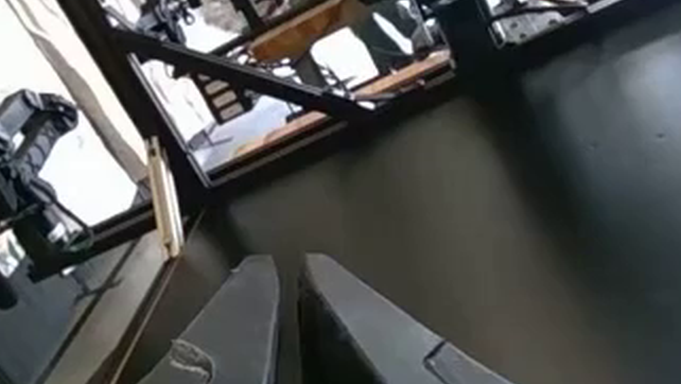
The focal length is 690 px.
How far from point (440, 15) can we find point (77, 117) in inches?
27.77

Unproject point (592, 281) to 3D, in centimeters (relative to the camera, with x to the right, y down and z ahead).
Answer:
(13.3, 4.8, 39.6)

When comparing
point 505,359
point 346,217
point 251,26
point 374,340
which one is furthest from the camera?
point 251,26

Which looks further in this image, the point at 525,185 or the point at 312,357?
the point at 525,185

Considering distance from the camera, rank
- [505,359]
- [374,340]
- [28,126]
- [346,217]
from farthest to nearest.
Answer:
[28,126] → [346,217] → [505,359] → [374,340]

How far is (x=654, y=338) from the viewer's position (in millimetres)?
343

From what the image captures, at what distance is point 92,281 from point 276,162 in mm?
2894

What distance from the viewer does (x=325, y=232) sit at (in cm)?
60.6

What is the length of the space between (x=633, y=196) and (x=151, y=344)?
0.379 metres

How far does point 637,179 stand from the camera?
0.461 metres

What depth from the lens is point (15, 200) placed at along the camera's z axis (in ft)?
2.654

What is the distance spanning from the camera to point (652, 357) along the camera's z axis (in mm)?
333

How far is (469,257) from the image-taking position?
1.533ft

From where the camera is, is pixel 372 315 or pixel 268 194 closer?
pixel 372 315

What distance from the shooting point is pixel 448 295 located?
0.443 meters

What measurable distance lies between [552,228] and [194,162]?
1.561 ft

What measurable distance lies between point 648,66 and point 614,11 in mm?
139

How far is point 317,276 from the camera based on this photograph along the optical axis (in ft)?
0.323

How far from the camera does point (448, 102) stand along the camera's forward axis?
2.454 feet

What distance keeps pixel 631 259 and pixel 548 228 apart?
0.226 ft

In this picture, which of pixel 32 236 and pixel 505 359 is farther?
pixel 32 236

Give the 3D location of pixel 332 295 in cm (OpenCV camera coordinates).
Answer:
(-0.1, 1.3, 9.0)

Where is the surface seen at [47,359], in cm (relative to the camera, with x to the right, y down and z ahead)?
(-132.1, 75.9, 296.5)
